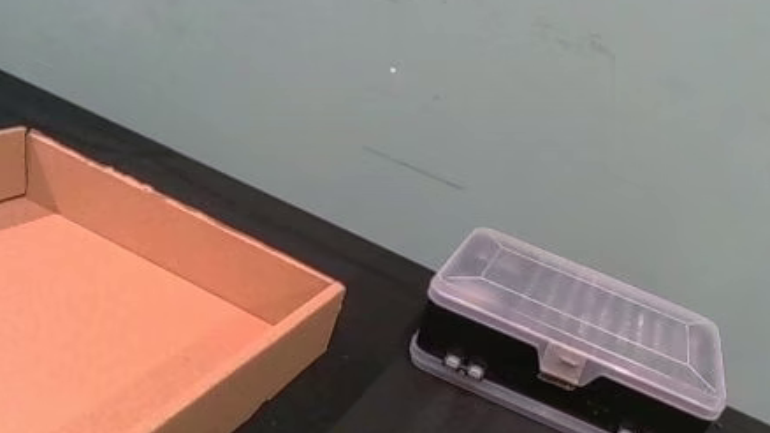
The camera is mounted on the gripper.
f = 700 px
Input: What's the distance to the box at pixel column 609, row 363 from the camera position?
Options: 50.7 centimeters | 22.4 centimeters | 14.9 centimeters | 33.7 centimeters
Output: 33.7 centimeters
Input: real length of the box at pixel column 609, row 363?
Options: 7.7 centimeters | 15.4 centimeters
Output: 15.4 centimeters
